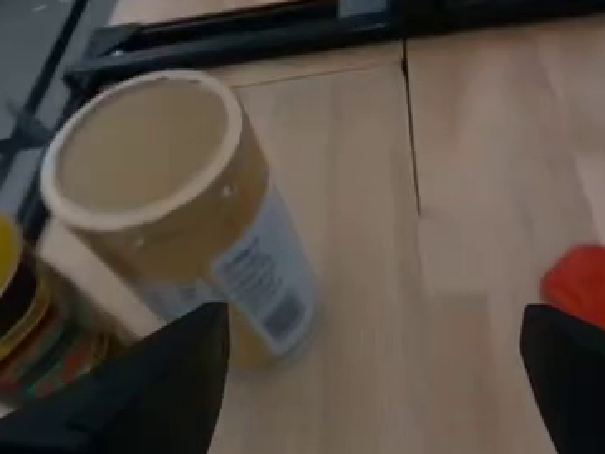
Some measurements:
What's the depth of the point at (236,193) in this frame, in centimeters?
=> I'd estimate 14.9 centimeters.
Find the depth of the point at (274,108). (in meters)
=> Its depth is about 0.314 meters.
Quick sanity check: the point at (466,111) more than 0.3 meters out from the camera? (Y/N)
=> Y
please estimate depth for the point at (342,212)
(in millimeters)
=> Roughly 258 millimeters from the viewpoint.
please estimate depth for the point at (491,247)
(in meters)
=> The point at (491,247) sits about 0.393 meters away.
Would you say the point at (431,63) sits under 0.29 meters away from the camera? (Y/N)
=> N
